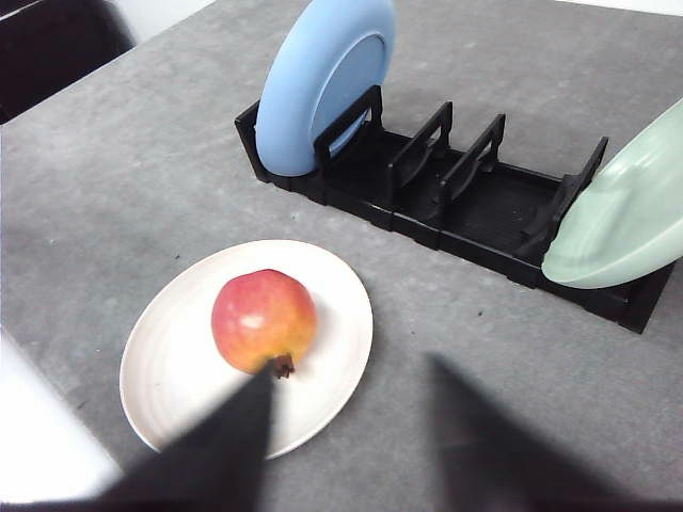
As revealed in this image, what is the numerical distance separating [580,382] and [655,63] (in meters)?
0.437

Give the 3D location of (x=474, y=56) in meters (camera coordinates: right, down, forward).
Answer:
(0.165, -0.266, 0.647)

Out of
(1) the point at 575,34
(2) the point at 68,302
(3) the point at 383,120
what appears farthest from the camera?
(1) the point at 575,34

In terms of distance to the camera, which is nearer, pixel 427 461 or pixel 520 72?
pixel 427 461

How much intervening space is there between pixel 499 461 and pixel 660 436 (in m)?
0.282

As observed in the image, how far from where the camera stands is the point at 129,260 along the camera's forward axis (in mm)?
499

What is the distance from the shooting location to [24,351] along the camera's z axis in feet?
1.448

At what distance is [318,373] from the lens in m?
0.374

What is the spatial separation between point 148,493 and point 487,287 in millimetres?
352

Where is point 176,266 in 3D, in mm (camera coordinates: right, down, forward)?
(-174, 11, 482)

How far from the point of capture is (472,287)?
407mm

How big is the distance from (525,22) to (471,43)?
0.086 meters

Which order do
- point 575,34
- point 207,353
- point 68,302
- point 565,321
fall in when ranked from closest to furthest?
point 565,321
point 207,353
point 68,302
point 575,34

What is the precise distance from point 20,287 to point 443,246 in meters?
0.429

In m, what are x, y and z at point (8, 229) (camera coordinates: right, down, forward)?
(-0.400, -0.029, 0.565)

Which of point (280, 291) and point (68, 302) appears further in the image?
point (68, 302)

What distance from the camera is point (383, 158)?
52.7cm

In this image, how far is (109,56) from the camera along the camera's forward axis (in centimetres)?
161.2

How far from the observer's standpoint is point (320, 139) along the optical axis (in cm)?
45.3

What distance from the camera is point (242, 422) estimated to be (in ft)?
0.369

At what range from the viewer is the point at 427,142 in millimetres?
500

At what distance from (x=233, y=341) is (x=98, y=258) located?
9.85 inches

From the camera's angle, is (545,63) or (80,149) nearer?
(545,63)
